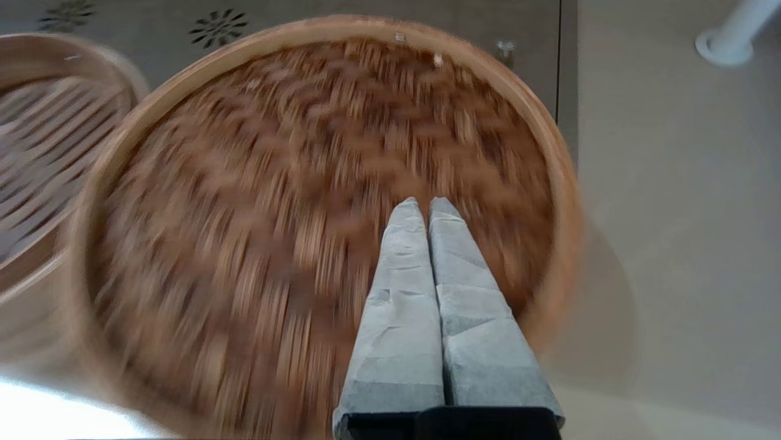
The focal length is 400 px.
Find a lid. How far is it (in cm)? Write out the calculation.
Position in the image: (292, 213)
Opposite edges: (68, 328), (556, 126)
Size in the image = √((556 - 68)² + (328 - 126)²) = 528 px
Physical size ≈ 26.4 cm
Distance from the camera = focal length × physical size / size in the image = 400 × 26.4 / 528 = 20.0 cm
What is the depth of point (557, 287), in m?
0.17
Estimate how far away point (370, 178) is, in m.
0.21
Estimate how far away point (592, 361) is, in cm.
31.4
